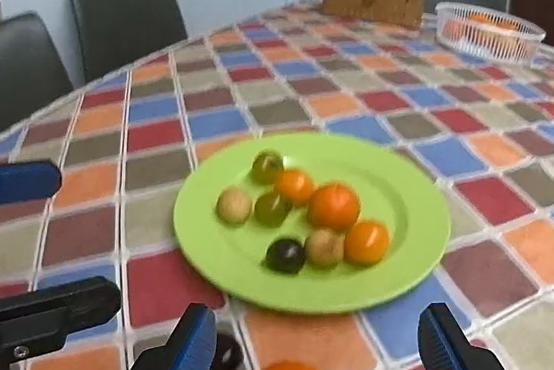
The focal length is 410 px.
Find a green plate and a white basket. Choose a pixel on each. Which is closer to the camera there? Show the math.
Green plate: at (397, 195), depth ≈ 34.9 cm
White basket: at (497, 36), depth ≈ 75.1 cm
Depths: 34.9 < 75.1
Closer: green plate
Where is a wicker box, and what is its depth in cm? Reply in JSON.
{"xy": [394, 2], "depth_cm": 89.7}
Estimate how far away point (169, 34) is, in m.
1.136
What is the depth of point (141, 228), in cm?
31.4
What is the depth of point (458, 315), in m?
0.262
